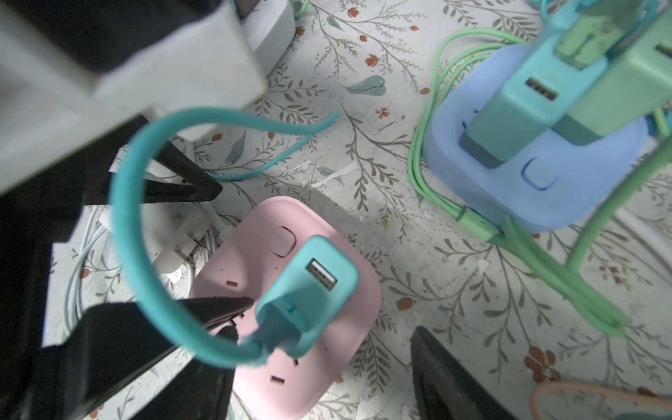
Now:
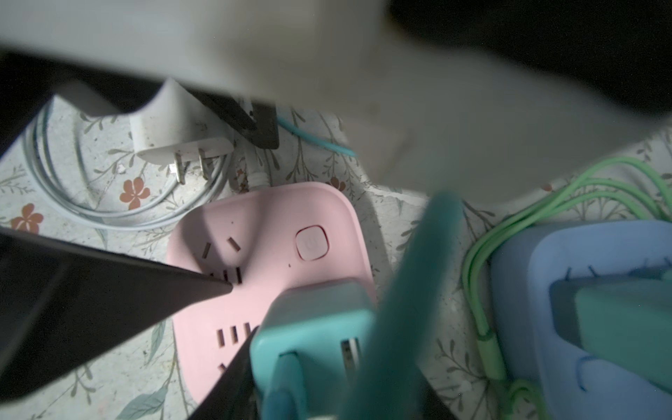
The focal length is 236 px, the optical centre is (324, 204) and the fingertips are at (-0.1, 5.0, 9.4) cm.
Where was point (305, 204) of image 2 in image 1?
[261, 220]
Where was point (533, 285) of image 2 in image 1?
[448, 151]
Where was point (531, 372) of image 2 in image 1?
[500, 208]
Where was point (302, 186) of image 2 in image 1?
[253, 212]
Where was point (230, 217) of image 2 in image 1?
[218, 267]
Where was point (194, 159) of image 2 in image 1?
[194, 248]
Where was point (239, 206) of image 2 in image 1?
[221, 256]
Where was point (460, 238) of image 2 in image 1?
[395, 167]
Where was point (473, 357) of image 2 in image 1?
[470, 238]
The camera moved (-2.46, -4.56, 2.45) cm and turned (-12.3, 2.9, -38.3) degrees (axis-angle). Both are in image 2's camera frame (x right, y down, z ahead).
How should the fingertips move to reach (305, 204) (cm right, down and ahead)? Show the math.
Match in image 1: (261, 220)
Lens distortion: small
Corrected for the turn = (261, 220) rotated by (12.3, -2.9, 38.3) degrees = (268, 124)
Disparity in y = 124 - 204 = -80 px
Pixels from centre = 124 - 204 = -80 px
Depth = (focal length * move down - pixels from centre * move ahead) / disparity = (236 * (-4.56) - (-80) * 2.45) / (-80) = (-1076.16 - (-196)) / (-80) = -880.16 / (-80) = 11.0 cm
Right of the camera = (x - centre x) * depth / focal length = (305 - 324) * 11.0 / 236 = -0.9 cm
Down from the camera = (y - centre y) * depth / focal length = (204 - 204) * 11.0 / 236 = 0.0 cm
From the fingertips = (right, down, depth) - fingertips = (-0.9, 0.0, 11.0) - (-0.1, 5.0, 9.4) = (-0.8, -5.0, 1.6) cm
Is that point where the fingertips would close? no
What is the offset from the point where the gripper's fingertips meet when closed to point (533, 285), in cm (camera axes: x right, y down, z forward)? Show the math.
Match in image 1: (448, 151)
Lens distortion: small, but non-square pixels can throw off triangulation
Depth ~ 11.9 cm
Right of the camera ~ 10.6 cm
Down from the camera ~ 3.9 cm
From the fingertips = (right, down, depth) - fingertips = (10.6, 3.9, 11.9) - (-0.1, 5.0, 9.4) = (10.7, -1.1, 2.5) cm
Is that point where the fingertips would close? no
